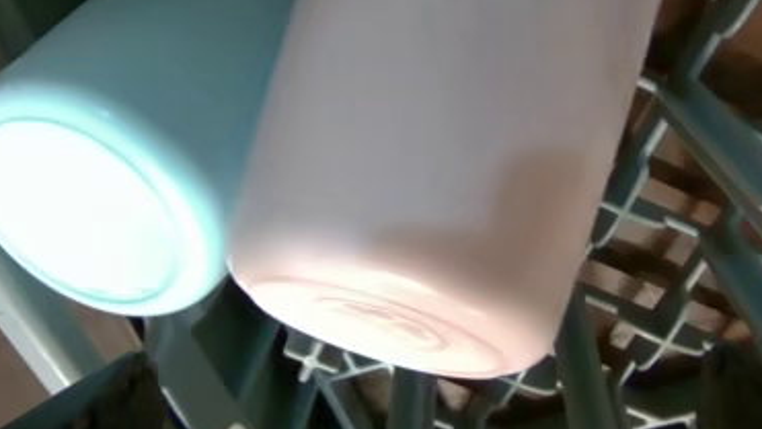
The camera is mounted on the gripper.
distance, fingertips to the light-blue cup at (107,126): 7.0cm.
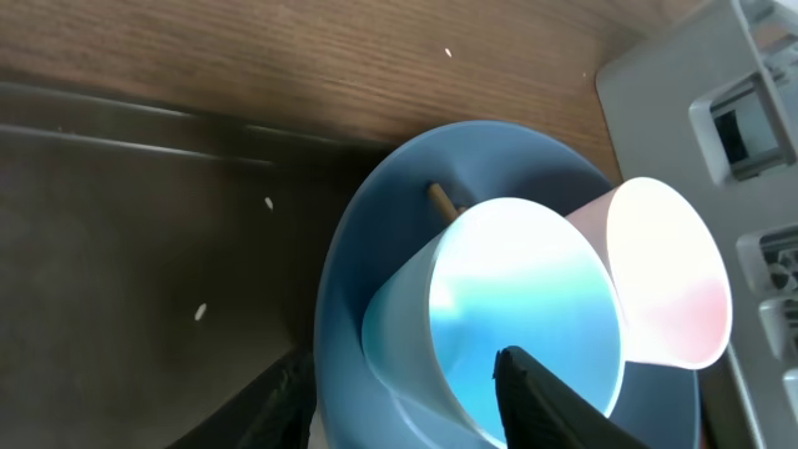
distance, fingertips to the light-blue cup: 8.8cm.
